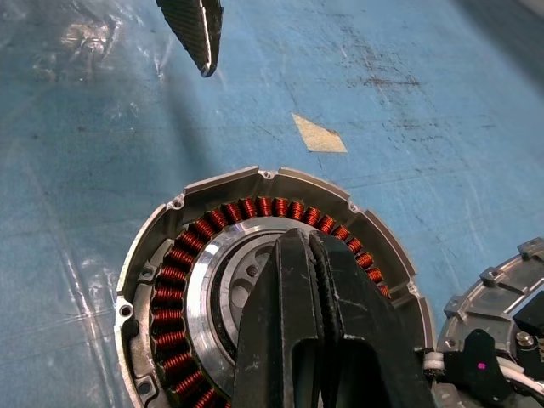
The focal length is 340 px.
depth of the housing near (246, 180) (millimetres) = 119
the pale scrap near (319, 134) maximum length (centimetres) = 2.9
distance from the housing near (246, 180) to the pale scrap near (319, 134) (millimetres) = 77
